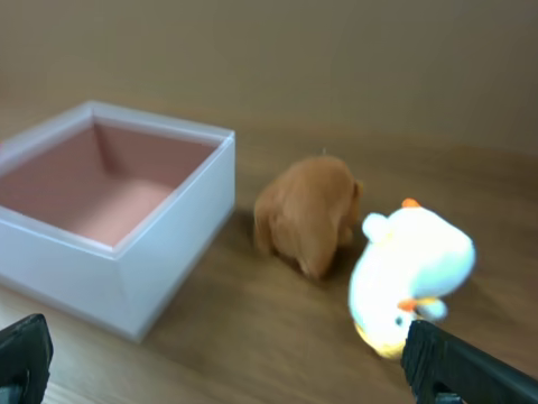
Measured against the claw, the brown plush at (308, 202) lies right.
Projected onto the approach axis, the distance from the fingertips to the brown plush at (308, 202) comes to 21.0 cm.
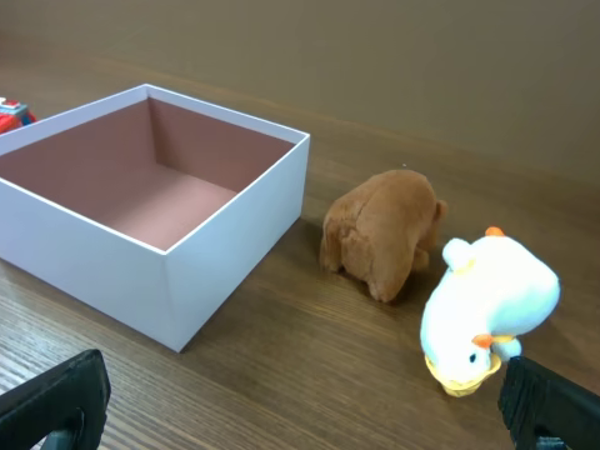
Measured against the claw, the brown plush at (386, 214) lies right.
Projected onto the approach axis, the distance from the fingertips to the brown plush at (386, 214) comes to 21.4 cm.
